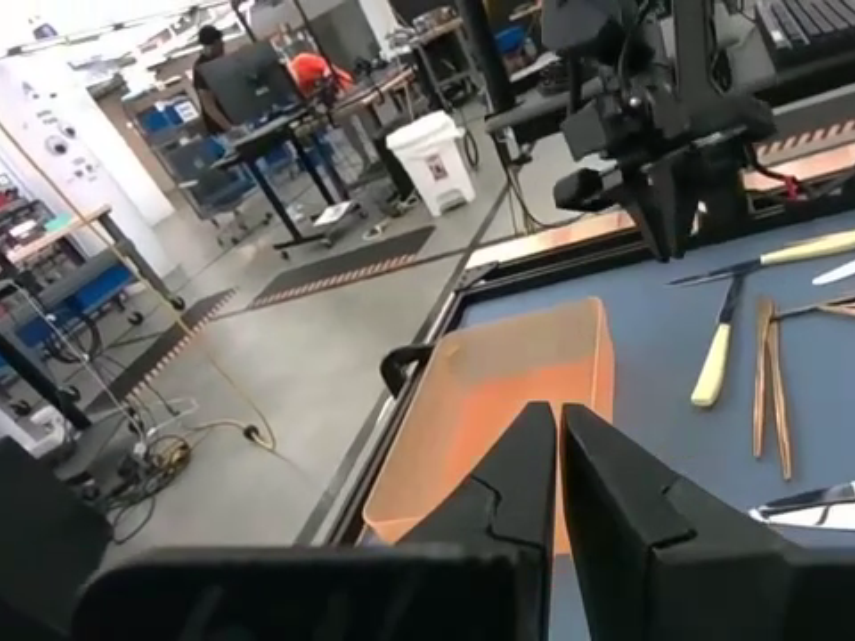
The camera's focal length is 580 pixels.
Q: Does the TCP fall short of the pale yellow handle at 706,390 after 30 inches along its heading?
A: nope
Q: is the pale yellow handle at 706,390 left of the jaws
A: nope
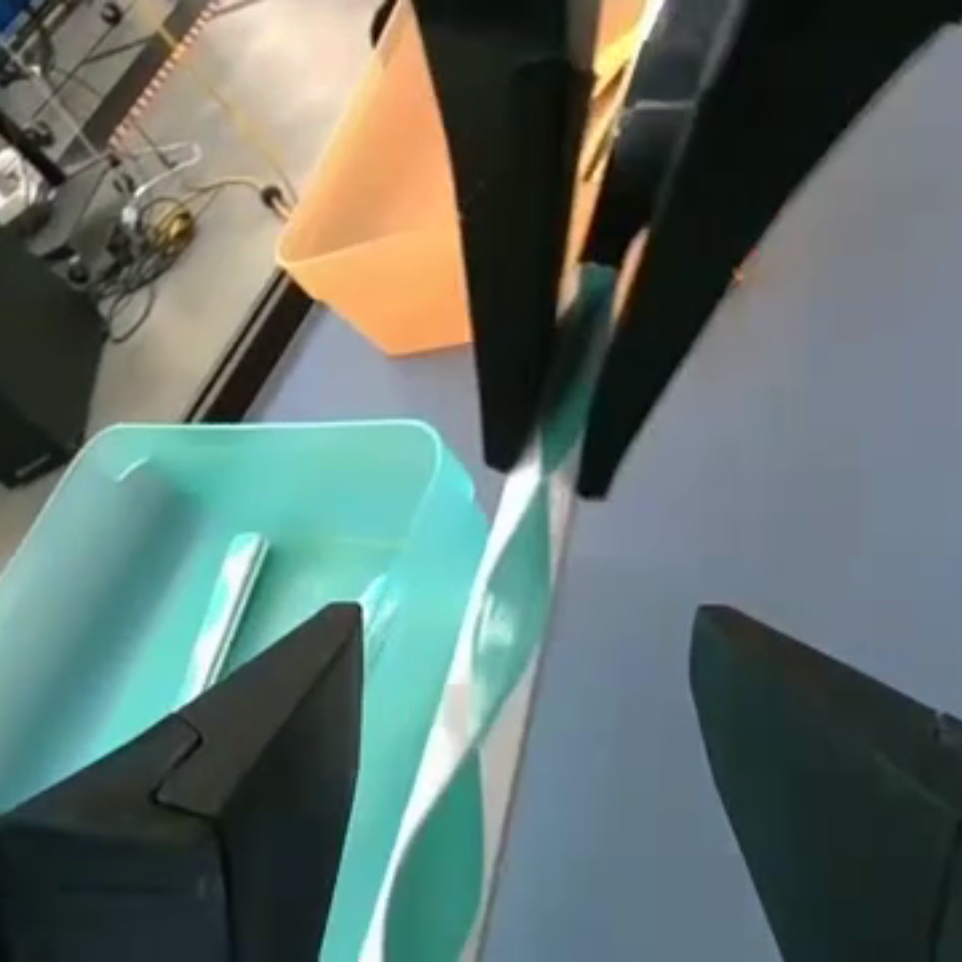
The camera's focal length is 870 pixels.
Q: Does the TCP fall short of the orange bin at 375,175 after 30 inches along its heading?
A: nope
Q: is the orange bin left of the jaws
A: yep
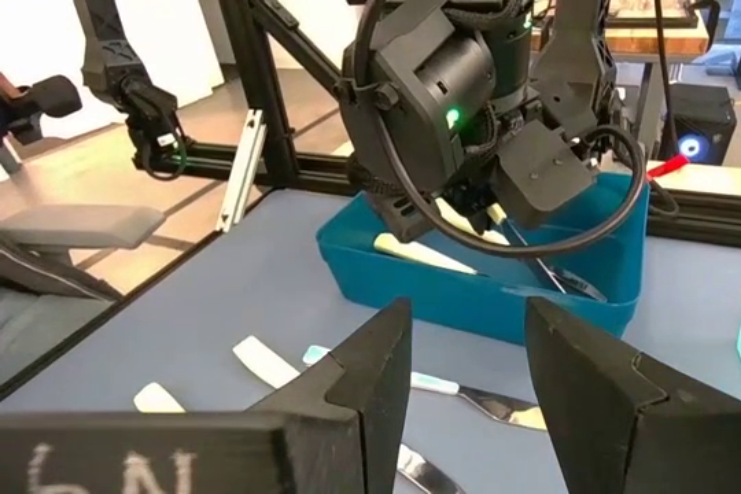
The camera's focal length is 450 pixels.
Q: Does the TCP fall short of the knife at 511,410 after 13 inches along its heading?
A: nope
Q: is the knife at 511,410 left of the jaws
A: nope
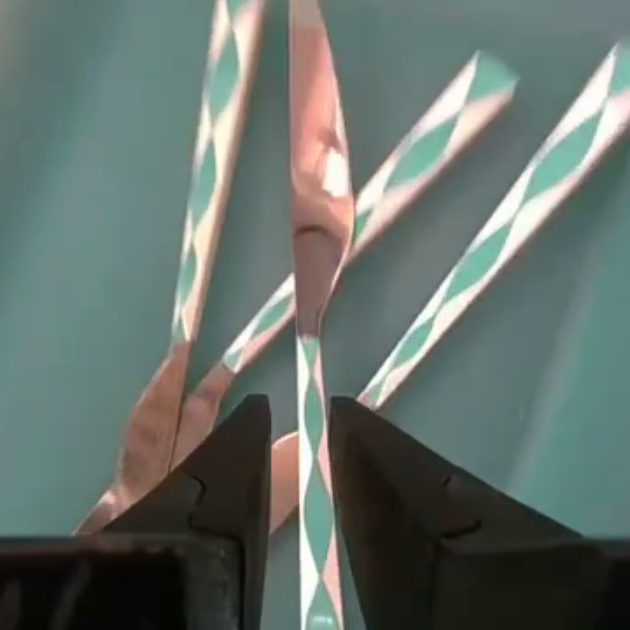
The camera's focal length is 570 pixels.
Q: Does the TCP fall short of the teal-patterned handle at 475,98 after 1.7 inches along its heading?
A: yep
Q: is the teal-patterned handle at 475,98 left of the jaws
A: nope
